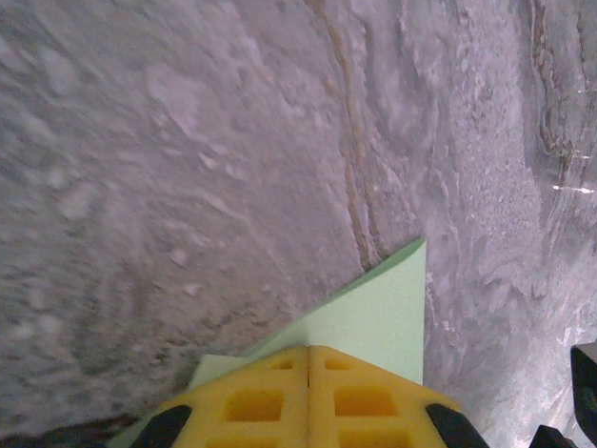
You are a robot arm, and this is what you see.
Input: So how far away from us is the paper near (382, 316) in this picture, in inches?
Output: 4.5 inches
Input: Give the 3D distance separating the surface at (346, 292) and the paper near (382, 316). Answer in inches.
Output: 0.9 inches
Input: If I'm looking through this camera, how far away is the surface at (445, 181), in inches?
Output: 4.8 inches
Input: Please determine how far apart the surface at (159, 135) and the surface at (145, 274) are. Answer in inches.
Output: 0.9 inches
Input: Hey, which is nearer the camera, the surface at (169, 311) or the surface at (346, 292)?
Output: the surface at (169, 311)
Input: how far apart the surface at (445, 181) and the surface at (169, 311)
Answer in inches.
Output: 3.7 inches
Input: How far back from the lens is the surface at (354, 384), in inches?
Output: 2.8 inches
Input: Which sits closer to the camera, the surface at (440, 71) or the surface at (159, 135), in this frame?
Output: the surface at (159, 135)
